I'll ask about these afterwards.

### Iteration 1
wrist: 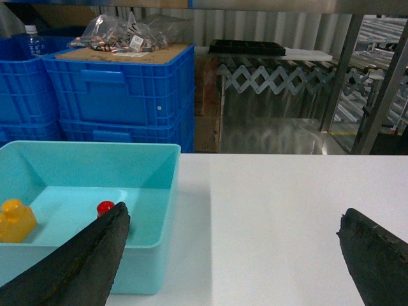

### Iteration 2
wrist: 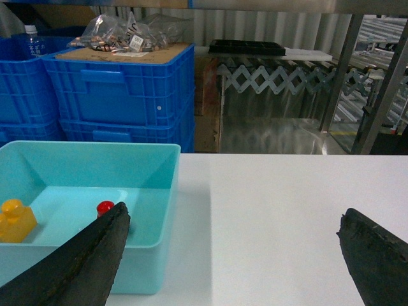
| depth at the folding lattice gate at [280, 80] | 150.7cm |
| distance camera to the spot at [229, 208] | 48.2cm |
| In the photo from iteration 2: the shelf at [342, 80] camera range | 125.0cm |
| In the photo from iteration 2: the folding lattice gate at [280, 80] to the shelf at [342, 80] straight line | 35.2cm |
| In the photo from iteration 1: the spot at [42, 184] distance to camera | 50.9cm |
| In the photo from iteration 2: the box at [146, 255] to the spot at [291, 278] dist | 21.5cm |
